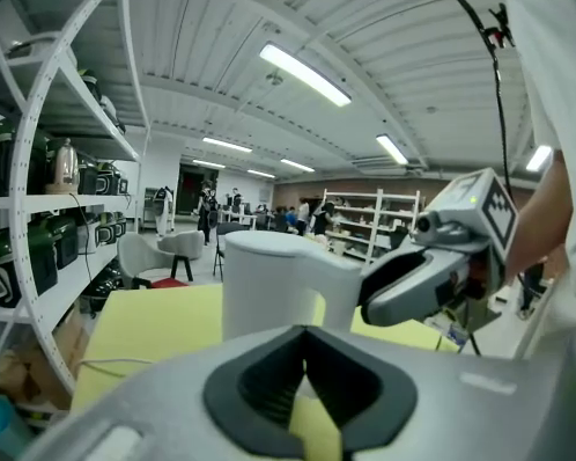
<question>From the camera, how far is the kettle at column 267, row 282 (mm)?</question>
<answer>173 millimetres</answer>
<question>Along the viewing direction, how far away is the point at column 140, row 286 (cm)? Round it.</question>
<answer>95 centimetres</answer>
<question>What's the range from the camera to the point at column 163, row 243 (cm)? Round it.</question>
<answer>254 centimetres</answer>
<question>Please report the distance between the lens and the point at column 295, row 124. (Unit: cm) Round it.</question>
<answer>338 centimetres</answer>
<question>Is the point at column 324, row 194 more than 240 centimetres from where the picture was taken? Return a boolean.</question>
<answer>True</answer>
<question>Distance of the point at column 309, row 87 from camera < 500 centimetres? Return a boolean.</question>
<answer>True</answer>
